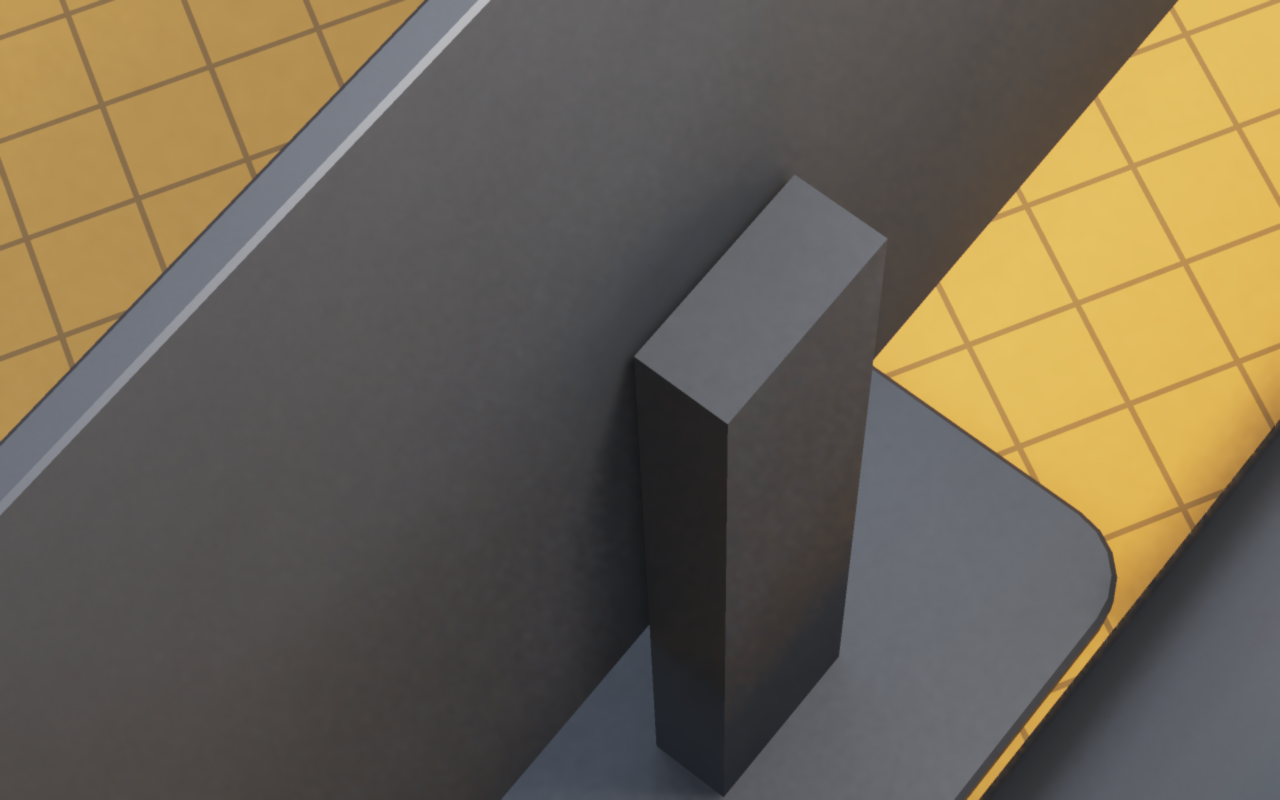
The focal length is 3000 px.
Input: Is the spot at pixel x=892, y=433 nearer than 70 inches to the camera or not?
(1) No (2) Yes
Output: 2
Input: What's nearer the camera in this picture, the spot at pixel x=506, y=180 or the spot at pixel x=1103, y=33?
(1) the spot at pixel x=506, y=180 (2) the spot at pixel x=1103, y=33
Output: 1
Input: What is the distance between the camera and the spot at pixel x=899, y=420?
(1) 21.9 inches (2) 36.0 inches (3) 98.0 inches (4) 59.4 inches
Output: 2
Input: Is the spot at pixel x=1123, y=254 more than 30 inches from where the picture was taken?
(1) Yes (2) No
Output: 1
Input: need distance the spot at pixel x=31, y=79 to the spot at pixel x=899, y=420
(1) 6.2 inches (2) 12.1 inches
Output: 2
Input: Please tell me the depth of the spot at pixel x=31, y=79 as seen from the camera.
(1) 80.4 inches (2) 18.6 inches (3) 38.7 inches
Output: 3
